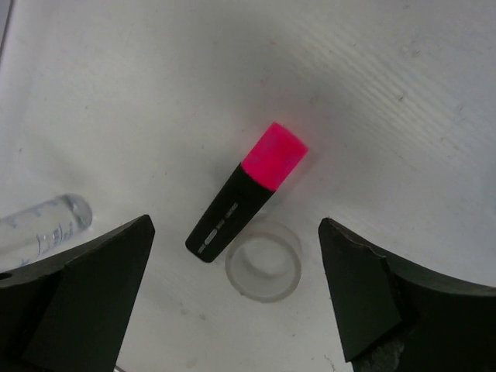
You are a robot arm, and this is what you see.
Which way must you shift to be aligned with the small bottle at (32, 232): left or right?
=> Left.
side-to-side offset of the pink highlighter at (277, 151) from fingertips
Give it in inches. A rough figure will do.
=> 1 inch right.
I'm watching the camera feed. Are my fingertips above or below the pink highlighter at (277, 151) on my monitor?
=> The fingertips appear below the pink highlighter at (277, 151) in the camera image.
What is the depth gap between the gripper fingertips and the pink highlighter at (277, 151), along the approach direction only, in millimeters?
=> Approximately 44 millimeters.
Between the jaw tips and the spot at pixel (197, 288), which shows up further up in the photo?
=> In the photo, the jaw tips appear further up.
